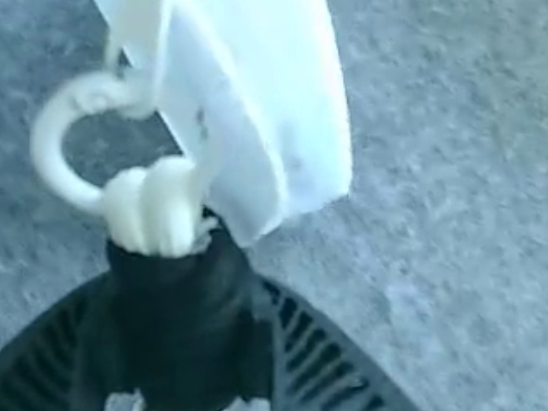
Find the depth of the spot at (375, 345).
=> 239 millimeters
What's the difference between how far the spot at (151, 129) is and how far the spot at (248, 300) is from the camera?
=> 121 millimeters
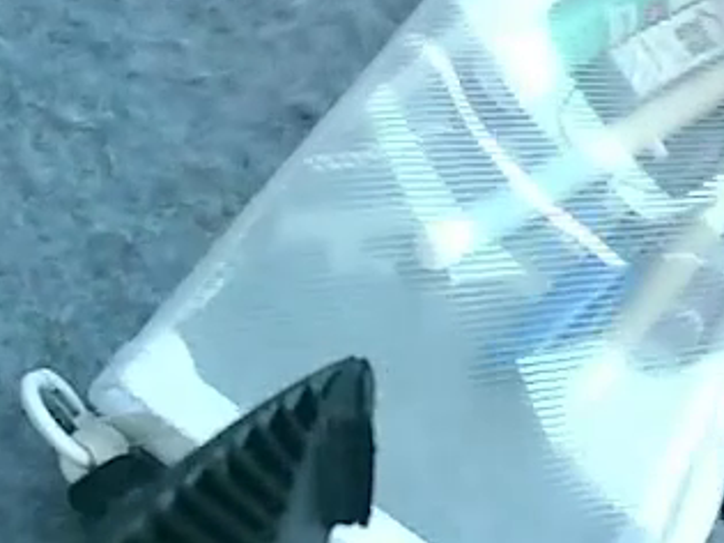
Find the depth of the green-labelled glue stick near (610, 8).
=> 282 millimeters
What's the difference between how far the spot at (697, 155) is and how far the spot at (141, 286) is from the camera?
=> 46 millimeters
